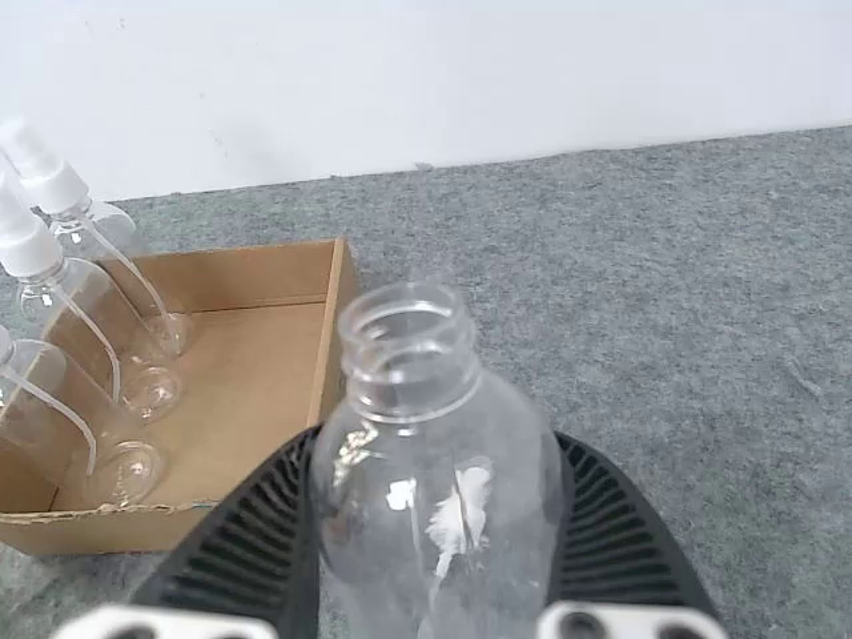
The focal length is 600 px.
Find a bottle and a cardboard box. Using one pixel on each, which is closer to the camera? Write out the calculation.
Bottle: at (435, 466), depth: about 9.9 cm
Cardboard box: at (258, 369), depth: about 34.7 cm
Depths: 9.9 < 34.7
Closer: bottle
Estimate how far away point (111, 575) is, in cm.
28.4
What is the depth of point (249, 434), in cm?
32.2
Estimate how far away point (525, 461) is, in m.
0.103
